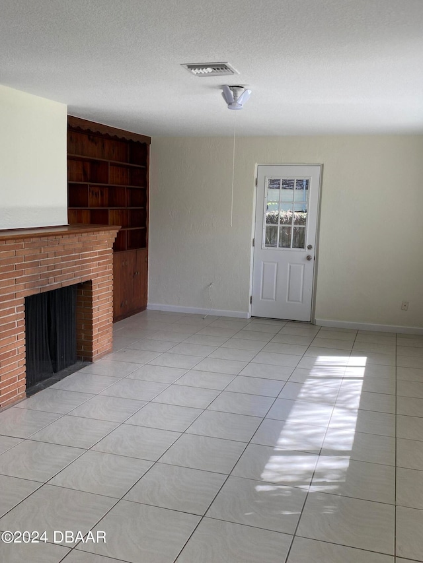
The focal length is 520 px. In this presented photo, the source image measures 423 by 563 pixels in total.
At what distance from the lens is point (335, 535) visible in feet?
7.82

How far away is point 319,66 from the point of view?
10.5 feet

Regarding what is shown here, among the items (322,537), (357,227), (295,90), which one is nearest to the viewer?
(322,537)

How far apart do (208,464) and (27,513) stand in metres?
1.01

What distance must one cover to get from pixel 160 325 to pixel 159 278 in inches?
41.0

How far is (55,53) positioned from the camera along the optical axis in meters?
3.11

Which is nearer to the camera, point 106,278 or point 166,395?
point 166,395

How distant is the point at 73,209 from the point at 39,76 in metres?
2.29

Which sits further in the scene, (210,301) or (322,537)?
(210,301)

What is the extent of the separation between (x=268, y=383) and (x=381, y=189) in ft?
10.2

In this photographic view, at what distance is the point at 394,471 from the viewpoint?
2.99m

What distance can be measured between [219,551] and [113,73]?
9.70 feet

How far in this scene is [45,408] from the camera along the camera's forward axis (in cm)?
379

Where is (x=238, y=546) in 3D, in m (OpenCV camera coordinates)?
(0.12, 1.16, 2.30)

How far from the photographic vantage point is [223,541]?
91.7 inches

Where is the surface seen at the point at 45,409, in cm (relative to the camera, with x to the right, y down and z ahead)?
(-119, 92, 376)

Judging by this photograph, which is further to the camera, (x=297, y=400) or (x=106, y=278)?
(x=106, y=278)

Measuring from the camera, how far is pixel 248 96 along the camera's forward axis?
3.91 m

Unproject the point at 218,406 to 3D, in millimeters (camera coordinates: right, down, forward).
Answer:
(52, 928, 3896)

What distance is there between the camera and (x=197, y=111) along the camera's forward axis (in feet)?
16.2

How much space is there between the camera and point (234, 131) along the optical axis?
20.4 ft

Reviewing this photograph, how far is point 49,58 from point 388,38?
6.49 ft

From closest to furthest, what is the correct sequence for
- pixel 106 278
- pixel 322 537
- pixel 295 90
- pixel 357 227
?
pixel 322 537
pixel 295 90
pixel 106 278
pixel 357 227
